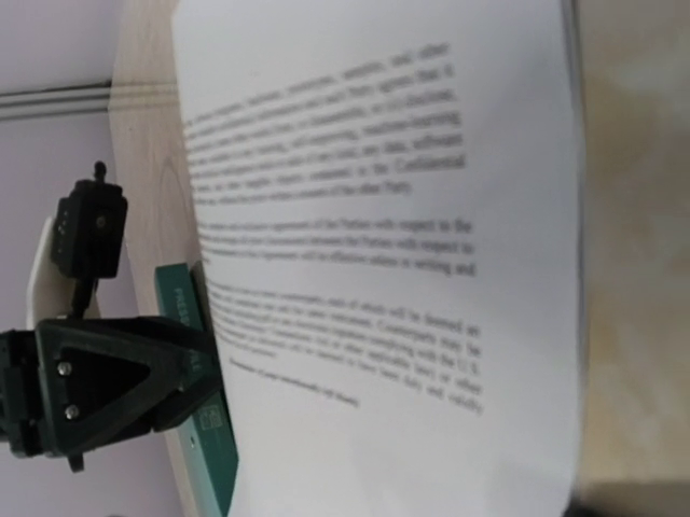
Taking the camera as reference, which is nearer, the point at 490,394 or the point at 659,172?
the point at 659,172

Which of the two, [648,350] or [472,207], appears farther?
[472,207]

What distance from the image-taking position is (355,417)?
167 mm

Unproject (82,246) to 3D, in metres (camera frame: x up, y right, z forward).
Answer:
(0.007, -0.137, 0.277)

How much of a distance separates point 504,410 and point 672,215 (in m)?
0.054

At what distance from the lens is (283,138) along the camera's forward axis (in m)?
0.183

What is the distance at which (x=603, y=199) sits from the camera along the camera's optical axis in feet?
0.259

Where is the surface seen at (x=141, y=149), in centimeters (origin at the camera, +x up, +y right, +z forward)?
(10.1, -18.2, 48.3)

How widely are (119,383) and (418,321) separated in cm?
18.4

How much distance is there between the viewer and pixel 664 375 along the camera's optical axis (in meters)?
0.073

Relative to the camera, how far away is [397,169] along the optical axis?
12.7 centimetres

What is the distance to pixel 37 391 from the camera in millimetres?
248

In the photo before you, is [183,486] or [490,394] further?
[183,486]

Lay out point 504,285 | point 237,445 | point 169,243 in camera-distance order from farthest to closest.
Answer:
point 169,243 → point 237,445 → point 504,285

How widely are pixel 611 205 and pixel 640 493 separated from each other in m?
0.047

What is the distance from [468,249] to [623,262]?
0.036 meters

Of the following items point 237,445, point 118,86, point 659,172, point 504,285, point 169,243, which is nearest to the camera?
point 659,172

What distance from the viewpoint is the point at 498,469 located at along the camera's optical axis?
11.0 cm

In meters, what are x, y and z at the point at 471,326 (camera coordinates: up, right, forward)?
(-0.014, 0.027, 0.112)

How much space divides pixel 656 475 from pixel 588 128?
0.055 metres

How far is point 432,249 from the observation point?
0.392ft

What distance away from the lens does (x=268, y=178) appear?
200 mm
